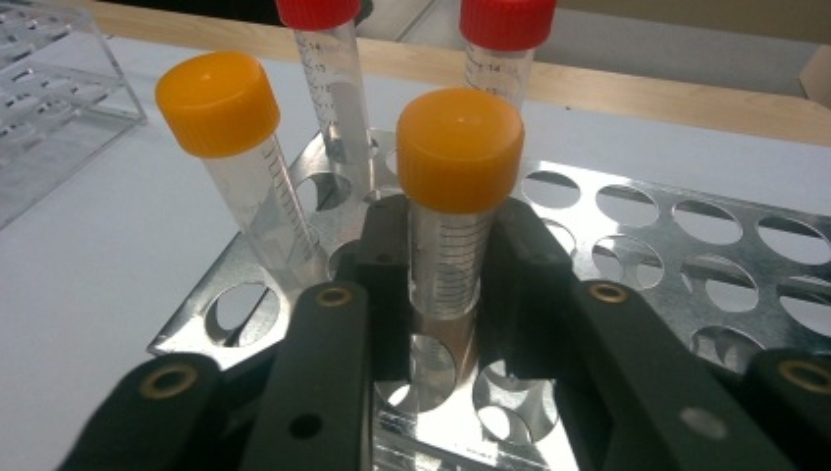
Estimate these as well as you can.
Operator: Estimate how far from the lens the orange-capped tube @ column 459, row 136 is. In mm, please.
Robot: 60 millimetres
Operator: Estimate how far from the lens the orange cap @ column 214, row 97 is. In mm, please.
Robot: 77 millimetres
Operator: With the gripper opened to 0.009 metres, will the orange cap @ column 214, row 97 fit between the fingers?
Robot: no
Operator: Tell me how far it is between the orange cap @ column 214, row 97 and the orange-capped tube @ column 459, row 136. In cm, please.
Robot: 4.7 centimetres
